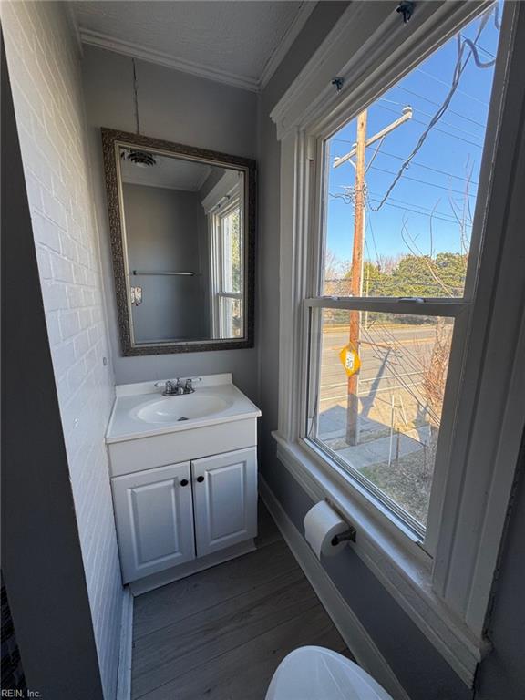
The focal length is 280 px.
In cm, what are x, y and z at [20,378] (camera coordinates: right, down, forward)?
(-48, 6, 56)

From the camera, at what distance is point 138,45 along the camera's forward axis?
122 cm

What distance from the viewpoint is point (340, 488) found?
3.62 ft

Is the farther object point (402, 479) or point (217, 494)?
point (217, 494)

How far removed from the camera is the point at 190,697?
3.06 ft

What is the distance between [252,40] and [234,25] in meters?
0.10

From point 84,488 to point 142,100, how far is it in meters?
1.62

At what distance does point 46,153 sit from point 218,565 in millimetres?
1700

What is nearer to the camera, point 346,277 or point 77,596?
point 77,596

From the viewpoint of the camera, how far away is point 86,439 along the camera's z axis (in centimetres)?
79

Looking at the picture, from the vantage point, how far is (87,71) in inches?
47.5

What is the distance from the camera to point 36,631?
2.14 feet

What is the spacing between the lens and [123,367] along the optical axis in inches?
57.4

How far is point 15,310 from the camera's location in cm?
54

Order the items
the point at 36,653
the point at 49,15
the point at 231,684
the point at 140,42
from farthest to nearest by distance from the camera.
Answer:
the point at 140,42
the point at 231,684
the point at 49,15
the point at 36,653

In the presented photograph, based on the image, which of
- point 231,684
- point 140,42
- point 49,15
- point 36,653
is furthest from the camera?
point 140,42

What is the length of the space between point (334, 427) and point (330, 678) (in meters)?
0.73

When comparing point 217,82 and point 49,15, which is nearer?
point 49,15

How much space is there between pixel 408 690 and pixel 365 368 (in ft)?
3.13

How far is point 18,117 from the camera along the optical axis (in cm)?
50

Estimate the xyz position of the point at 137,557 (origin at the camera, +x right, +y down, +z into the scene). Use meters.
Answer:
(-0.53, 0.88, 1.19)

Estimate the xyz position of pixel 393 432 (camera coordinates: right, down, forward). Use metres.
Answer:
(0.43, 0.27, 0.92)

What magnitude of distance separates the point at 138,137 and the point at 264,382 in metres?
1.37
